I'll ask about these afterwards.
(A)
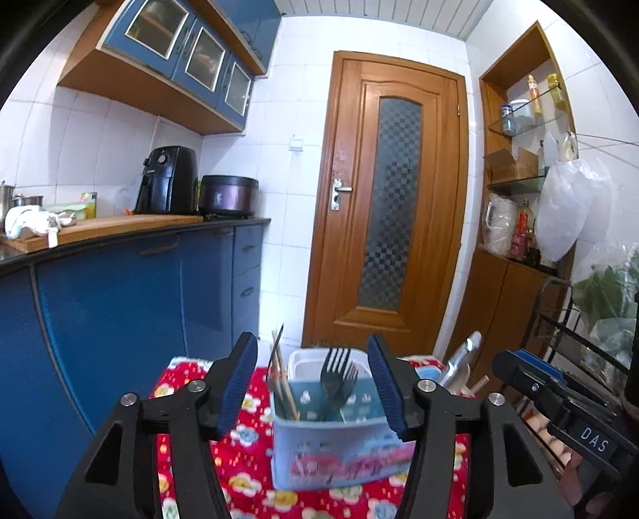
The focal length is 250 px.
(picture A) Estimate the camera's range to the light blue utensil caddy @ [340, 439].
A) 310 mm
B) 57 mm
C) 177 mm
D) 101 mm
C)
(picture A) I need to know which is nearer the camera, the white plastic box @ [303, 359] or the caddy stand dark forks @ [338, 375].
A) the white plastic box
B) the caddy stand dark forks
B)
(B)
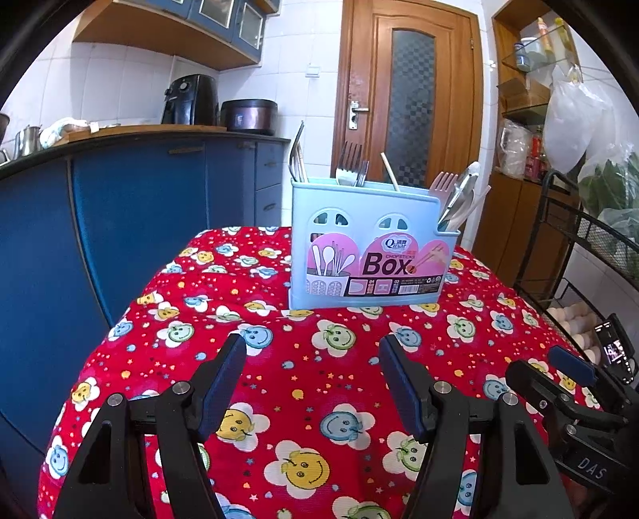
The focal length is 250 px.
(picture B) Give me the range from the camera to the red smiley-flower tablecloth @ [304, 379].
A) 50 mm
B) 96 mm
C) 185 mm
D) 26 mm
C)
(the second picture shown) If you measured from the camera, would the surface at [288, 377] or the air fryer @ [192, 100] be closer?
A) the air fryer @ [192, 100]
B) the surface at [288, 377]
B)
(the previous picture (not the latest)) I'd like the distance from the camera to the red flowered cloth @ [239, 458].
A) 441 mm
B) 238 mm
B)
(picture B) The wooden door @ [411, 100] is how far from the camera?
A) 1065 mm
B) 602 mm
A)
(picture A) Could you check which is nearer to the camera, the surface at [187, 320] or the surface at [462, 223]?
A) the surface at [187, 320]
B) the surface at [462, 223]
A)
